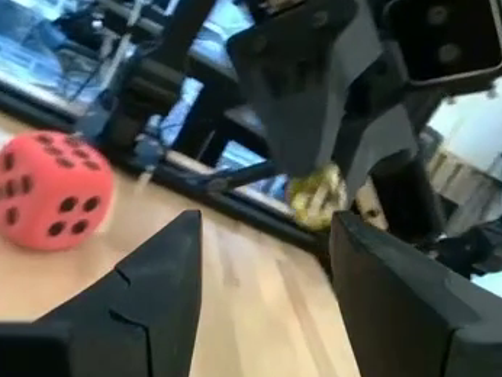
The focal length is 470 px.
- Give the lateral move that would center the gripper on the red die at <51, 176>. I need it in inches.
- Left 5.6 inches
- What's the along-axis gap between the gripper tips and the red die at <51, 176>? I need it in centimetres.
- Approx. 24.3 centimetres
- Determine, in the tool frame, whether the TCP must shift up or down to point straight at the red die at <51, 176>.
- Down
